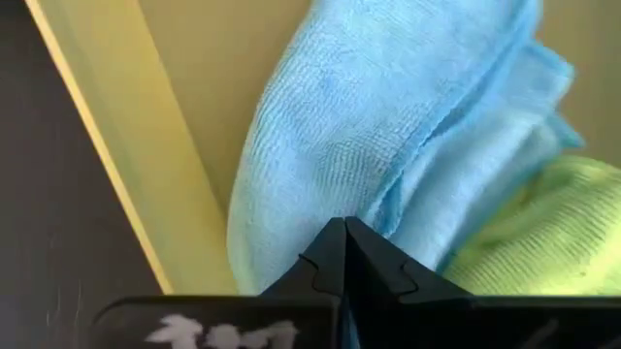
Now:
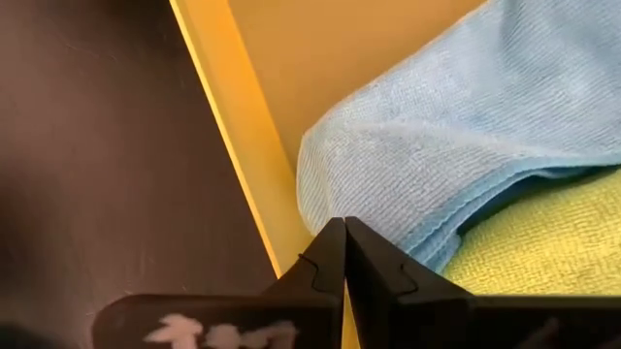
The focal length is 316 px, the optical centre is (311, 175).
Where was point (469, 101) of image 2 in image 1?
[427, 237]
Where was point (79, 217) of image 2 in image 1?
out of view
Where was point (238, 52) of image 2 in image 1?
[154, 114]
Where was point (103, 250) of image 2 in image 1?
out of view
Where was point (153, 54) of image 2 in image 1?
[10, 80]
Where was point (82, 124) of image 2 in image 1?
out of view
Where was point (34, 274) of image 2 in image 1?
out of view
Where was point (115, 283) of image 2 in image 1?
out of view
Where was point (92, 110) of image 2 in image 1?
out of view
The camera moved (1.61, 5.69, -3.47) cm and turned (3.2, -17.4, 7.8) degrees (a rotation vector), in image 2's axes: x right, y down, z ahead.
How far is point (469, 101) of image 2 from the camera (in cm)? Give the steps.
Same point in image 1: (427, 237)
Lens distortion: small
With the camera's turn undone = (427, 237) rotated by (-3.2, 17.4, -7.8) degrees = (567, 242)
Shift in y = 242 - 101 = 141 px
Pixels from centre = 242 - 175 = 67 px
Depth = (focal length * move down - pixels from centre * move ahead) / shift = (316 * 5.69 - 67 * (-3.47)) / 141 = (1798.04 - (-232.49)) / 141 = 2030.53 / 141 = 14.4 cm
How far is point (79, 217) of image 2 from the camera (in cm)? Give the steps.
Same point in image 1: out of view, so can't triangulate
Depth by eye ≈ 20.6 cm
